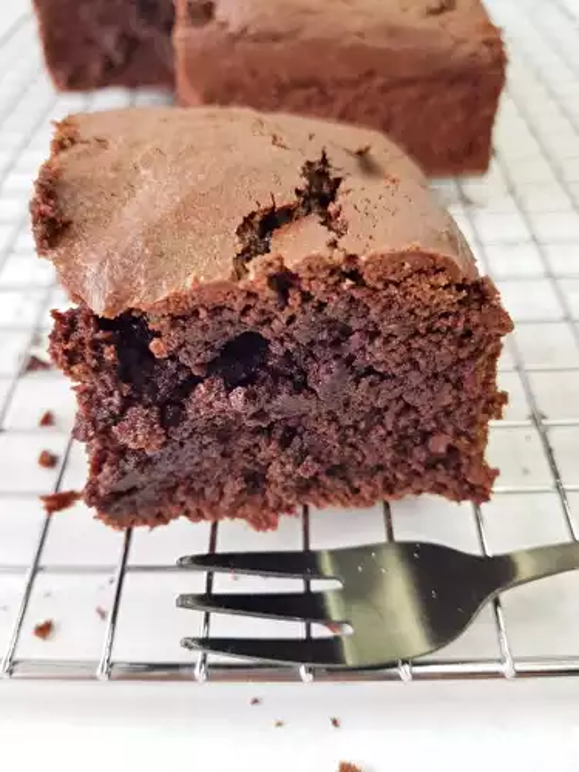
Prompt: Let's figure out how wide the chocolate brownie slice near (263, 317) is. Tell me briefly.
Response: Around 6.2 cm across.

